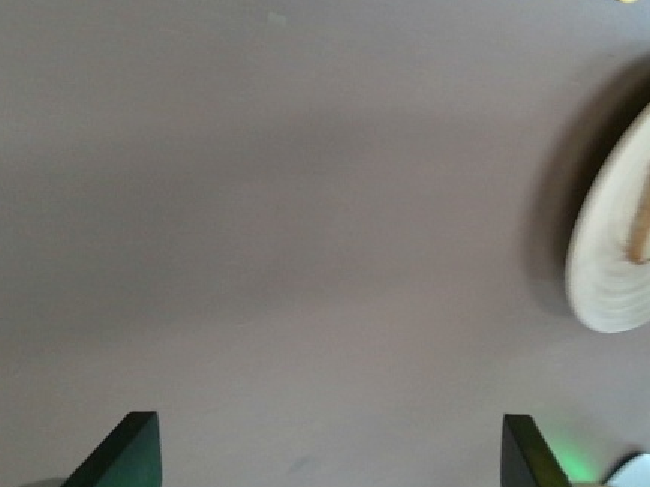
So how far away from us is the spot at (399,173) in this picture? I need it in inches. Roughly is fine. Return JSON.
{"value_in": 17}
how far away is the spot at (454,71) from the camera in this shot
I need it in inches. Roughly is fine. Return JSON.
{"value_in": 16}
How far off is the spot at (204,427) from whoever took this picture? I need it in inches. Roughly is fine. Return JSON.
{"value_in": 18}
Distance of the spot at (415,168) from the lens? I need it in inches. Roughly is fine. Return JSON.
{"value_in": 17}
